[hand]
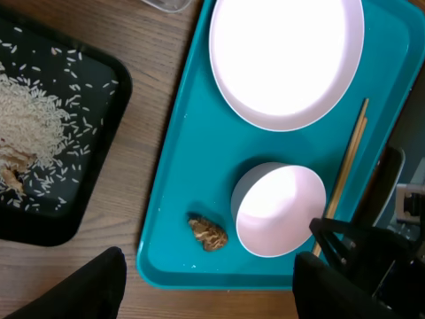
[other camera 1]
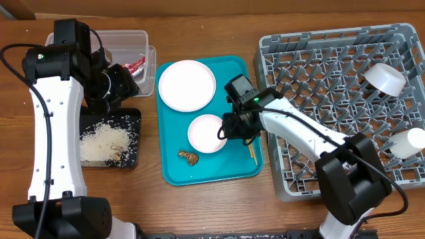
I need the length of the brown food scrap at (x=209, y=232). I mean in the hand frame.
about 5.2 cm
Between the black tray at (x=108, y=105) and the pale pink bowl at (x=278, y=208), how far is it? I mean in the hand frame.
about 24.7 cm
